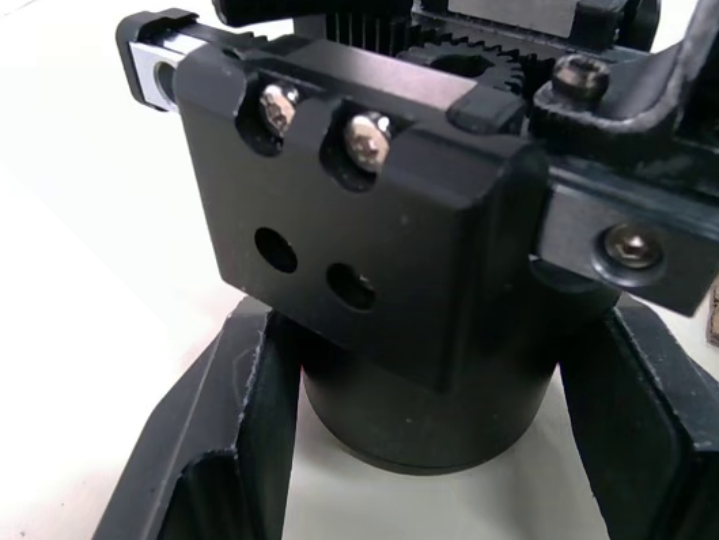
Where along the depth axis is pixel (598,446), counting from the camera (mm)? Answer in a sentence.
The distance between the camera and pixel (598,446) comes out to 71 millimetres.
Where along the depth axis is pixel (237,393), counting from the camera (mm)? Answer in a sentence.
The distance between the camera and pixel (237,393) comes out to 63 millimetres.
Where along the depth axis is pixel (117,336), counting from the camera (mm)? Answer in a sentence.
The distance between the camera and pixel (117,336) comes out to 116 millimetres.
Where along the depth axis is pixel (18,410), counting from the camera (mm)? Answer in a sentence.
The distance between the camera and pixel (18,410) comes out to 105 millimetres.
